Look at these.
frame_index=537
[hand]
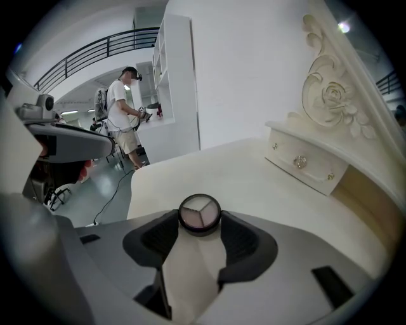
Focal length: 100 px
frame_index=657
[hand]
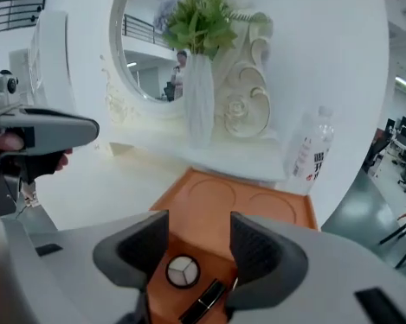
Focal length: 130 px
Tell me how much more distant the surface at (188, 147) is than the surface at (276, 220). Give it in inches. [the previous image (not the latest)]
37.6

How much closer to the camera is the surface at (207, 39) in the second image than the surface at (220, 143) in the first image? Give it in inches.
20.8

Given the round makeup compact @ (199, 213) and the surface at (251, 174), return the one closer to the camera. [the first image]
round makeup compact @ (199, 213)

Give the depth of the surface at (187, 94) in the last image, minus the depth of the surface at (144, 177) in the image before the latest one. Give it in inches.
2.4

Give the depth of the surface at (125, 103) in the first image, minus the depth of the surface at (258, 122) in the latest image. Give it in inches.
20.5

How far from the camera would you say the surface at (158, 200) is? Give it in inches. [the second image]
7.9

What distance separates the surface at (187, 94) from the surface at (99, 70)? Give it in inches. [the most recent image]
20.2

